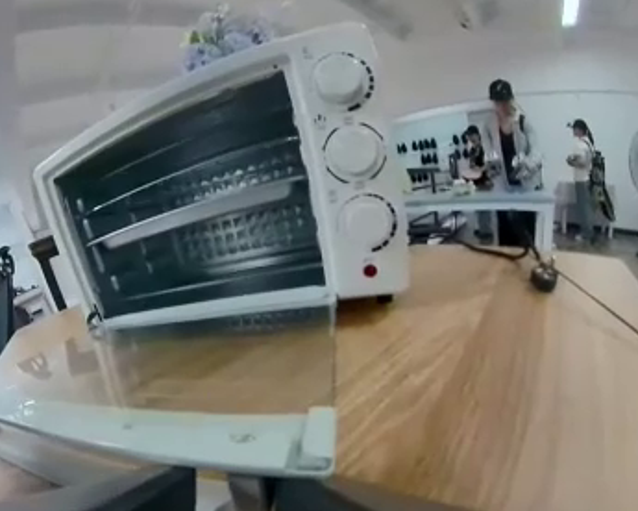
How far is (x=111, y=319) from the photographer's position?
31.0 cm

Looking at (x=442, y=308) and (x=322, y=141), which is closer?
(x=322, y=141)

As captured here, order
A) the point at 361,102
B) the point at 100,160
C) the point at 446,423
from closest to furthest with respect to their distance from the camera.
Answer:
the point at 446,423 → the point at 361,102 → the point at 100,160

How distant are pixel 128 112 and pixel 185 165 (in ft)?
0.280

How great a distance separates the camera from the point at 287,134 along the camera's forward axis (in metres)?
0.281

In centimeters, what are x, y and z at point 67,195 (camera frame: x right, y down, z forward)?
(-32.4, -10.4, 28.4)

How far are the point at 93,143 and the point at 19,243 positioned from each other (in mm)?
5626

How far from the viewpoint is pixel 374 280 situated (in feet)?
0.898

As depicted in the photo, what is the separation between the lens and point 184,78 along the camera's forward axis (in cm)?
24.2

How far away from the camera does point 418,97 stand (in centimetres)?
550.1

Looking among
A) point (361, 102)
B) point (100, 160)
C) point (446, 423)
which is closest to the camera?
point (446, 423)

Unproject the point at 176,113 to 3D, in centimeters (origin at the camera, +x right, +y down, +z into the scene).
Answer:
(-13.6, -15.5, 26.1)

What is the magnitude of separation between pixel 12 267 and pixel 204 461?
1.764m

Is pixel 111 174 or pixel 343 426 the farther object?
pixel 111 174

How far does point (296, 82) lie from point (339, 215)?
12.4 centimetres

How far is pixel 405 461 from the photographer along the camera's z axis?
0.114 m

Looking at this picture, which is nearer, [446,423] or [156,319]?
[446,423]

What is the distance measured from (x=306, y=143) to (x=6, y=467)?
0.368 meters

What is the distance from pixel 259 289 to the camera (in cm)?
33.0

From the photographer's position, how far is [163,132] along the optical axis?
276 mm

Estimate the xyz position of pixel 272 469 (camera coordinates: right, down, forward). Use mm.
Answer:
(-11, 65, 69)

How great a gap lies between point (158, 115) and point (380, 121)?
21.3cm

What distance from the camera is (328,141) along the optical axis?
9.77 inches
